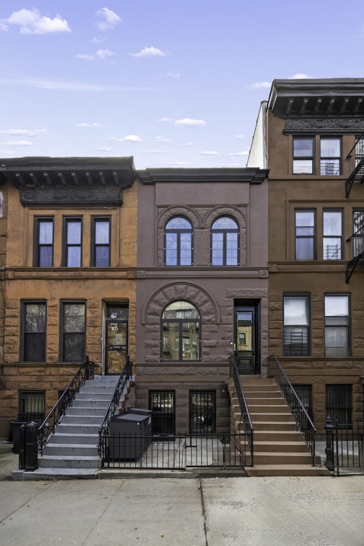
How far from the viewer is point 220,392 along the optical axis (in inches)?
681

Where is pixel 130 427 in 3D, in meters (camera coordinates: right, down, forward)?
(-1.38, 4.14, 13.45)

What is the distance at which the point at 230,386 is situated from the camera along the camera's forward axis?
16.0m

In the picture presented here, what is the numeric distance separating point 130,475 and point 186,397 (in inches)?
219

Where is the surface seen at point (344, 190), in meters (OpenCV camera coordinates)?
(5.88, -3.00, 18.19)

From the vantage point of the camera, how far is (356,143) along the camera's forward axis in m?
17.3

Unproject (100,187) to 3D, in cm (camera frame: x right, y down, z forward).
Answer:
(-296, -312, 1833)

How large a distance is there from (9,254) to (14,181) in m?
2.67

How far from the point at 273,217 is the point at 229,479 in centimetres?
970

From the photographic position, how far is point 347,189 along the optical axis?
59.3 ft

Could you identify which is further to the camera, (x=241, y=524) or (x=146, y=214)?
(x=146, y=214)

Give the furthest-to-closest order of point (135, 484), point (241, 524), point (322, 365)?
point (322, 365)
point (135, 484)
point (241, 524)

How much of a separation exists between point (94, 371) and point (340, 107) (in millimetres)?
12909

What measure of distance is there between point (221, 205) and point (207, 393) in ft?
22.0

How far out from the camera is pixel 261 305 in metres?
17.8

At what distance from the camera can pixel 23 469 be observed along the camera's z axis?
40.3ft

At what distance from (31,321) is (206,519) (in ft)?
36.9

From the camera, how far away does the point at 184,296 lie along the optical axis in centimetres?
1786

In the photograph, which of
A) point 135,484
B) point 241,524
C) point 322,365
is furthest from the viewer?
point 322,365

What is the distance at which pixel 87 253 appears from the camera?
59.5 ft

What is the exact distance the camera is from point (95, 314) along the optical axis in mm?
17875

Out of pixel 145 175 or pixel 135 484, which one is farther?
pixel 145 175
